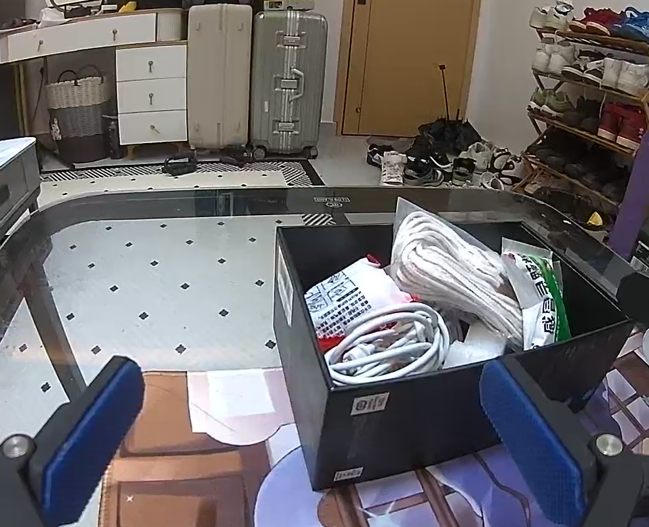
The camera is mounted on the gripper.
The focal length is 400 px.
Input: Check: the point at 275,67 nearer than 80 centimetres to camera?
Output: Nope
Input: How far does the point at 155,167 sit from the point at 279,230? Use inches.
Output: 67.8
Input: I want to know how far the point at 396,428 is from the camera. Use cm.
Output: 14.3
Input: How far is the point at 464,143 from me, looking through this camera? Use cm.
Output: 219.1
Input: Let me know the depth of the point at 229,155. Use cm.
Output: 183.3
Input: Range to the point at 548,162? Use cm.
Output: 159.2
